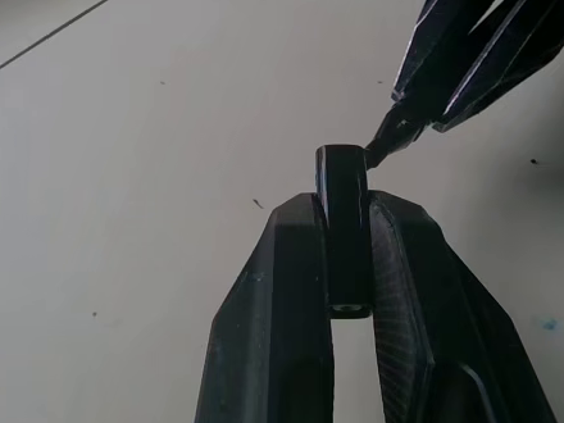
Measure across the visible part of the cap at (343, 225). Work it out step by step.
True size ≈ 3.3 cm
Endpoints: (339, 145), (349, 318)
Size in pixels = √((349 − 339)² + (318 − 145)²) = 173 px
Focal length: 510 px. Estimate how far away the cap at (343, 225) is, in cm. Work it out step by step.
Depth = focal length × true size ÷ size in pixels = 510 × 3.3 ÷ 173 = 9.7 cm
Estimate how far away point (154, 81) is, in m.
0.182
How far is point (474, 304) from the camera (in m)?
0.067
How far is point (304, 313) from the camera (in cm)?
6.4
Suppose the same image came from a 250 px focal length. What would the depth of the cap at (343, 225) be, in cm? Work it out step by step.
Depth = focal length × true size ÷ size in pixels = 250 × 3.3 ÷ 173 = 4.8 cm
